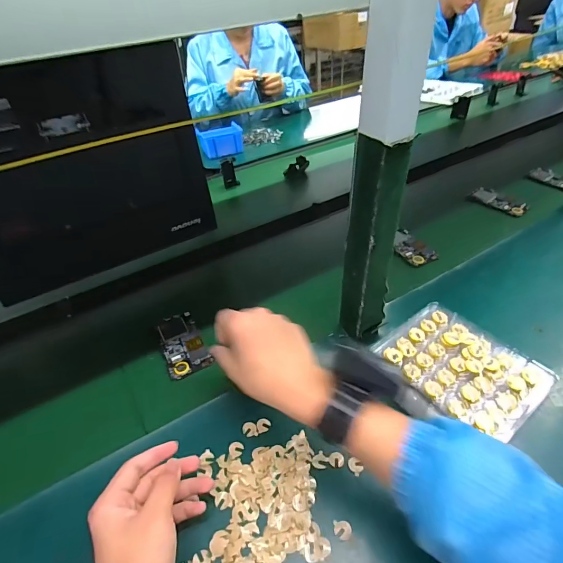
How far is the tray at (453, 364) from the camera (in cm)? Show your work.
Endpoints: (392, 329), (532, 413)
Real size: about 21.3 cm
Size in pixels = sqrt((532 - 392)^2 + (413 - 329)^2) = 163 px
Focal length: about 380 px
Depth = focal length * real size / size in pixels = 380 * 21.3 / 163 = 49.7 cm
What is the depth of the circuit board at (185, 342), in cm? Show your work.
Endpoints: (167, 318), (194, 373)
Real size: about 9.9 cm
Size in pixels = sqrt((194 - 167)^2 + (373 - 318)^2) = 61 px
Depth = focal length * real size / size in pixels = 380 * 9.9 / 61 = 61.7 cm
